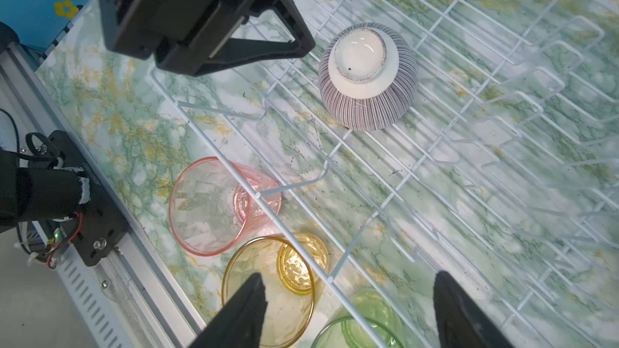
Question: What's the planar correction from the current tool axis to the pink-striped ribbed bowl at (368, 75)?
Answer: 2.1 cm right, 3.0 cm up

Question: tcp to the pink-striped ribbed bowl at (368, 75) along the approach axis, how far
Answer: ~17.5 cm

